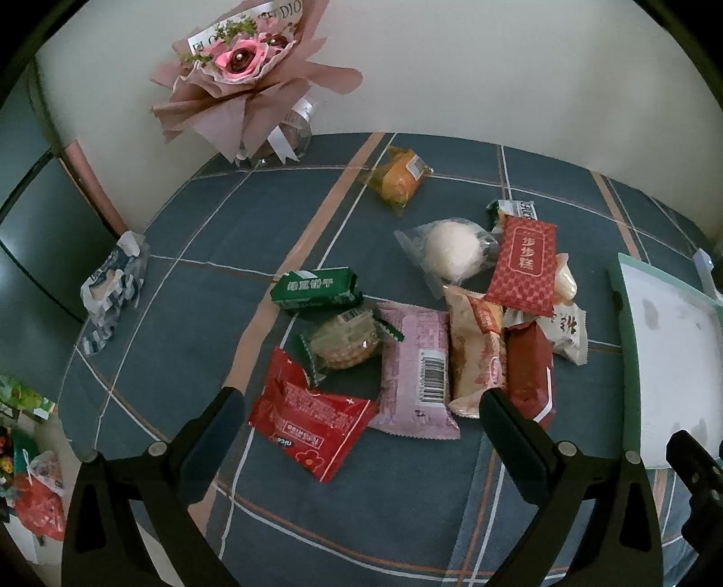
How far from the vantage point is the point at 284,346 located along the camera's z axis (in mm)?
242

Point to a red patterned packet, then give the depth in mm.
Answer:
(524, 262), 212 mm

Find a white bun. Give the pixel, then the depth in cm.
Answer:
(452,252), 22.3 cm

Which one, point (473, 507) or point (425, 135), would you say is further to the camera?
point (425, 135)

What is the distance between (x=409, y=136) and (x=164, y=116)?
16.87 inches

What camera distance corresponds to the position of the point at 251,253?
315 millimetres

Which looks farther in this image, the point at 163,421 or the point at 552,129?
the point at 552,129

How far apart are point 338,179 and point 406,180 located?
0.12 meters

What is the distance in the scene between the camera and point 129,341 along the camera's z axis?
27.5 centimetres

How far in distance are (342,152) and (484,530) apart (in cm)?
53.3

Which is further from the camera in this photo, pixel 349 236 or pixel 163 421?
pixel 349 236

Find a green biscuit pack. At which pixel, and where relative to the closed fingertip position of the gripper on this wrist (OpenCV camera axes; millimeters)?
(316, 289), offset (-35, -52, 91)

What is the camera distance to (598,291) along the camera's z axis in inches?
8.61

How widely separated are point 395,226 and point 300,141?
31.0 cm

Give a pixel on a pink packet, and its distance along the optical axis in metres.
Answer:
[416, 370], 0.178 metres

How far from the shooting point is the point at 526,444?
66mm

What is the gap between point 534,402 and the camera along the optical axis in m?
0.15

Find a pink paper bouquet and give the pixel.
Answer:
[239,76]

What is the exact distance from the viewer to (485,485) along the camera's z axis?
0.512 feet

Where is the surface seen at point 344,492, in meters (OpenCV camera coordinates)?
(-0.012, 0.133, 0.170)

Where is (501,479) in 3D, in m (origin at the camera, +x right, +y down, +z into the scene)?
(0.103, 0.123, 0.156)

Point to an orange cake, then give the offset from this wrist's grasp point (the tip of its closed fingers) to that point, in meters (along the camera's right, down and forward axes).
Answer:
(400, 179), offset (0.047, -0.186, 0.163)

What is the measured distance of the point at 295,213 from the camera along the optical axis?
34.6 cm
